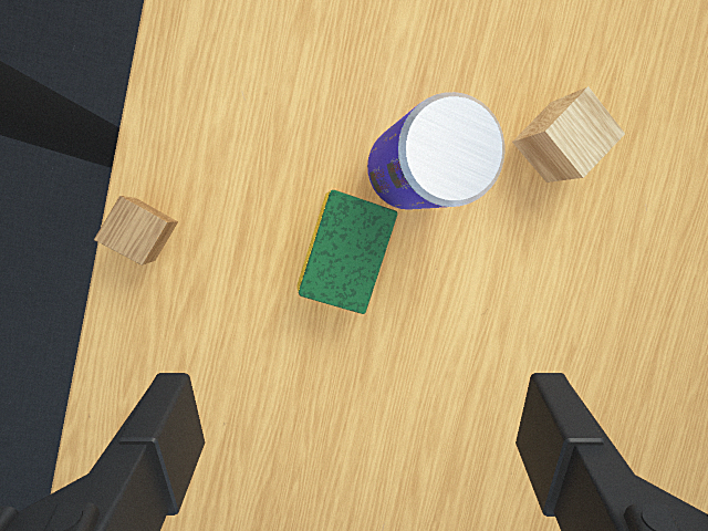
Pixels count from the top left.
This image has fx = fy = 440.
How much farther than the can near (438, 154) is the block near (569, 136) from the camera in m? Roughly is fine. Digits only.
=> 0.08
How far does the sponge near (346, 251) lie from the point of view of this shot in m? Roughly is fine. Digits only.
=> 0.35
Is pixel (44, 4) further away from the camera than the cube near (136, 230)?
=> yep
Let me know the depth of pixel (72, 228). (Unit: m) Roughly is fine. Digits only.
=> 1.08
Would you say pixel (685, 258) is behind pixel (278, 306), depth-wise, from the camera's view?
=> yep
